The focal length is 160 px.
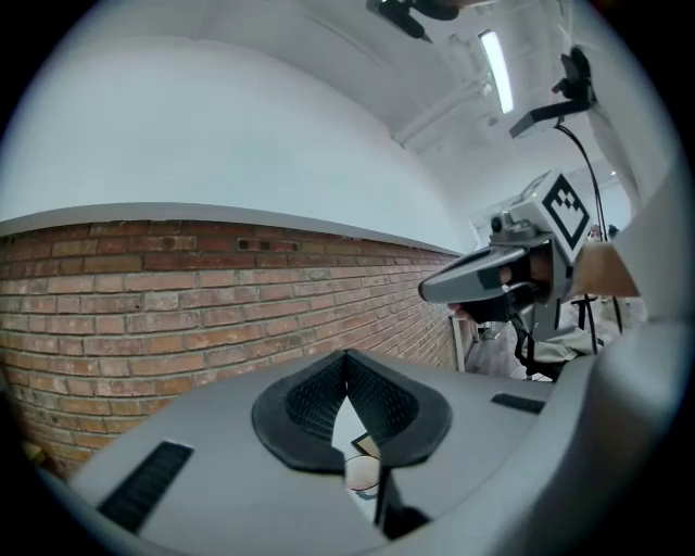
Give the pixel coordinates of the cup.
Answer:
(362, 474)

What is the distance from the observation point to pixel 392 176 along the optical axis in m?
1.11

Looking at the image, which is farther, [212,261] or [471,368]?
[471,368]

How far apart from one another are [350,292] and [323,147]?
718mm

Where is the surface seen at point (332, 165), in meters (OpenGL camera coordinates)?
(-0.058, 0.507, -0.681)

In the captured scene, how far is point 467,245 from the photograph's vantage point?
2481 millimetres

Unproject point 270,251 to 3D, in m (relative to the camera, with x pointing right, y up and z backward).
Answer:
(-0.265, 0.081, -0.550)

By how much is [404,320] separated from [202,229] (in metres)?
1.06

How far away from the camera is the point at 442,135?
5.899ft

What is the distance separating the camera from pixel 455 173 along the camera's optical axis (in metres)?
2.45

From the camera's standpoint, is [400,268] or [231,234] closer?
[231,234]

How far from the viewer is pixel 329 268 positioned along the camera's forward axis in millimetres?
697

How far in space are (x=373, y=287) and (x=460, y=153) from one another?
3177mm

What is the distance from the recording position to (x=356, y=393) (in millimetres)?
94

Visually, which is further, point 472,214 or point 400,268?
point 472,214

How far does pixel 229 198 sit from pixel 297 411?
49.6 cm

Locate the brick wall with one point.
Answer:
[163,292]

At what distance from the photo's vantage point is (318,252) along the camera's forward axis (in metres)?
0.68

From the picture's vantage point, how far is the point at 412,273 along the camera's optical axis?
1167 millimetres
